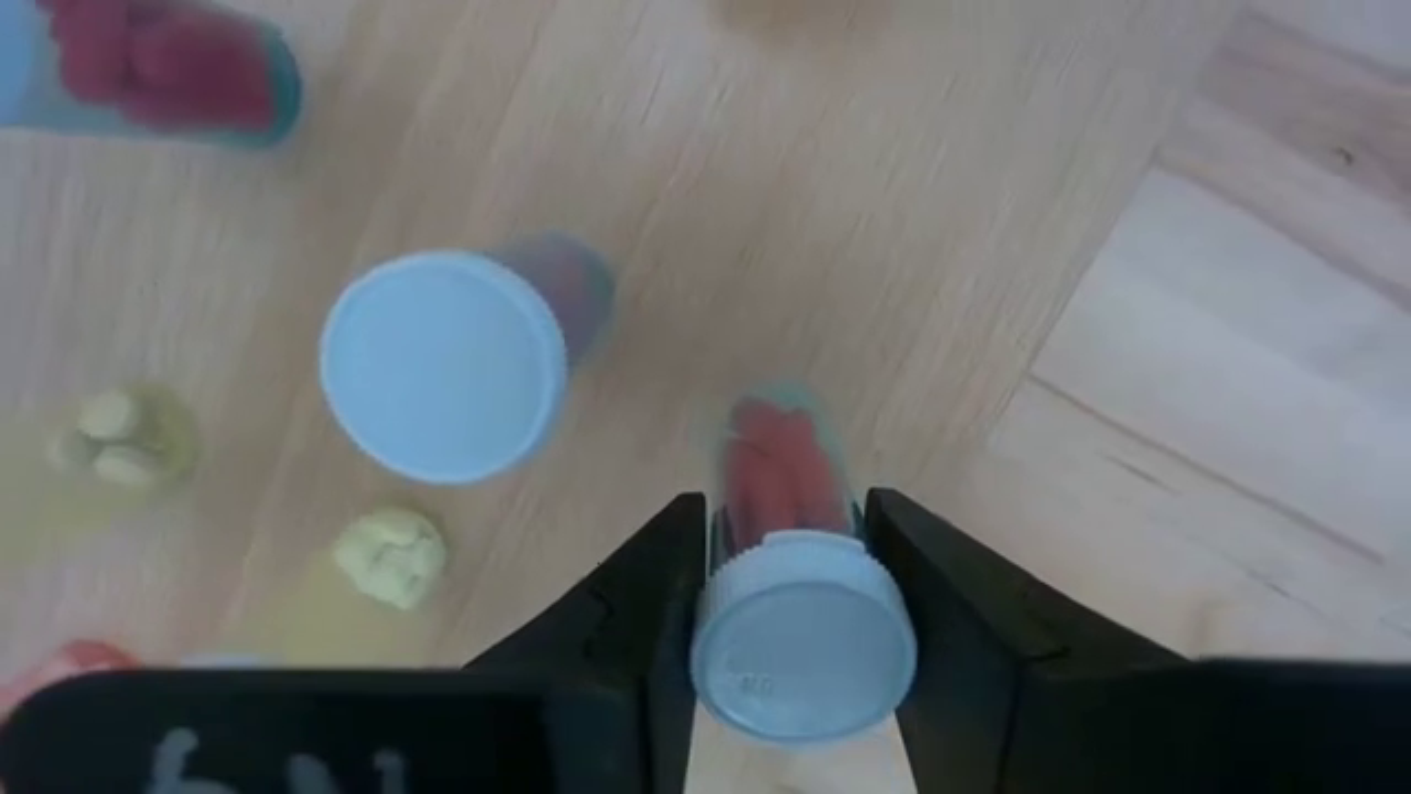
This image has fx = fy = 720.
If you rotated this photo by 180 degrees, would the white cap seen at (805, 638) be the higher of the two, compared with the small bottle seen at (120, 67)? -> yes
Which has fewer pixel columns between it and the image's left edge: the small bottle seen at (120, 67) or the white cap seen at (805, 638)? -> the small bottle
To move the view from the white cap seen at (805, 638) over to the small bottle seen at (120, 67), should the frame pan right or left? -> left
